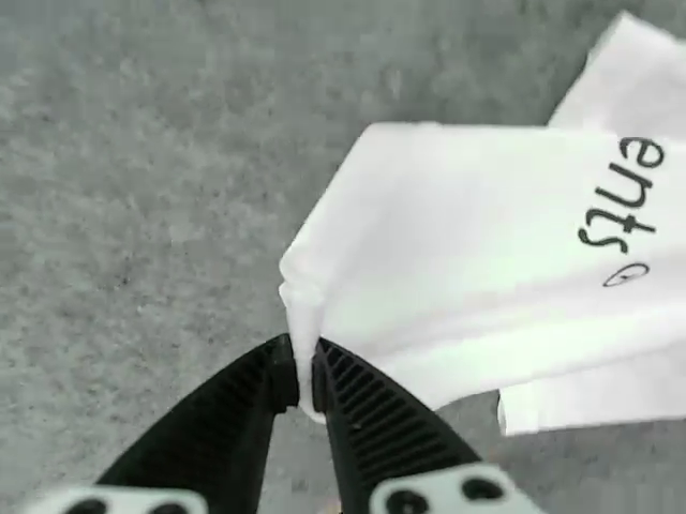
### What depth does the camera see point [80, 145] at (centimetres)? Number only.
15

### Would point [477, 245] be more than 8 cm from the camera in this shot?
Yep.

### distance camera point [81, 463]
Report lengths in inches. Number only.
9

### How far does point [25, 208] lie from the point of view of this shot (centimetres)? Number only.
16

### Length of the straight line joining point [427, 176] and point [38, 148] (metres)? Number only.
0.12

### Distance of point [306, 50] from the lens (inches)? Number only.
5

